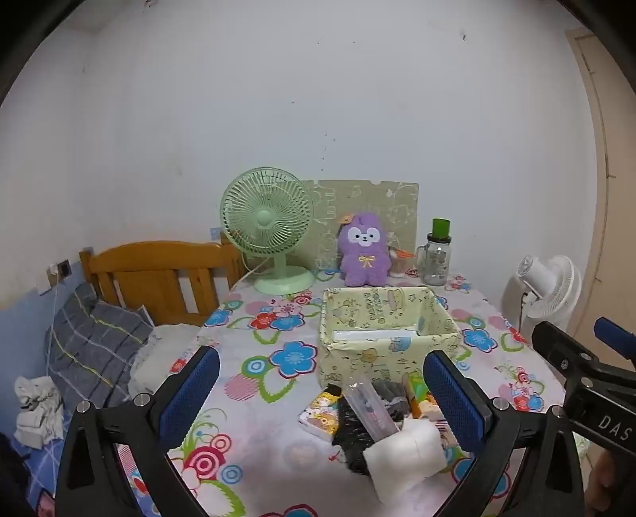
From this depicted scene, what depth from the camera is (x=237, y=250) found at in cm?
74.1

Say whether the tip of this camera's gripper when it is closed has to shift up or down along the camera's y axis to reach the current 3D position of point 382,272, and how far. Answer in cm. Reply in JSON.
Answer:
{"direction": "up", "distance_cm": 4.9}

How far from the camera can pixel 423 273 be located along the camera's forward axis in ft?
2.17

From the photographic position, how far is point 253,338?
0.46m

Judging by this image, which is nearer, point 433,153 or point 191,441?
point 191,441

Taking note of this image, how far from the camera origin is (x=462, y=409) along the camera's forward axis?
0.07 metres

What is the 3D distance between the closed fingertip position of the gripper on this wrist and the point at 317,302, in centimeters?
45.9

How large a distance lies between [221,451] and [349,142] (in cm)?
77.4

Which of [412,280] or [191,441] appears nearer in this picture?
[191,441]

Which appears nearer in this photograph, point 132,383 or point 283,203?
point 283,203

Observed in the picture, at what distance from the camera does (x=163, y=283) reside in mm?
817

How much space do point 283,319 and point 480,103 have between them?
3.052ft

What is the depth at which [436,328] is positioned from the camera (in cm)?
35.5

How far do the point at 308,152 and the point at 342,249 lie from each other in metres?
0.31

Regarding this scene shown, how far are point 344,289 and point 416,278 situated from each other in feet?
1.21

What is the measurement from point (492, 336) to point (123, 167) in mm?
1310

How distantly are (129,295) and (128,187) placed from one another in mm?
469

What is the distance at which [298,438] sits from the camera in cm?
25.8

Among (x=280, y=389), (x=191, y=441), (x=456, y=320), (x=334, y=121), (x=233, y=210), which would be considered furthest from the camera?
(x=334, y=121)

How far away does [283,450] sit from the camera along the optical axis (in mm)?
241

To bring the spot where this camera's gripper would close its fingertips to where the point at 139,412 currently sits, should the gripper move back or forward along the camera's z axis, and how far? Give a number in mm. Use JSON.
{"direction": "back", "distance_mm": 78}

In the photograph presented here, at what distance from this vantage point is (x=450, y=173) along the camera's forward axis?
65.5cm

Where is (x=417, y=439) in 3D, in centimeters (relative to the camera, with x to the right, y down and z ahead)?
(10.2, 16.9, 20.1)

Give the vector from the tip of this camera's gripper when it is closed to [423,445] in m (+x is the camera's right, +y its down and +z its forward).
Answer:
(0.109, 0.142, 0.067)

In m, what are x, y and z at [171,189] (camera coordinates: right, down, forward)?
(-0.529, -0.312, 0.709)

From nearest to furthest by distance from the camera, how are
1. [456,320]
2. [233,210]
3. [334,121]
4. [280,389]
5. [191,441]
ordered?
[191,441] → [280,389] → [456,320] → [233,210] → [334,121]

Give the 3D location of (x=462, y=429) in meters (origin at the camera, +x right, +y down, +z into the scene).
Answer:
(0.049, 0.053, 0.063)
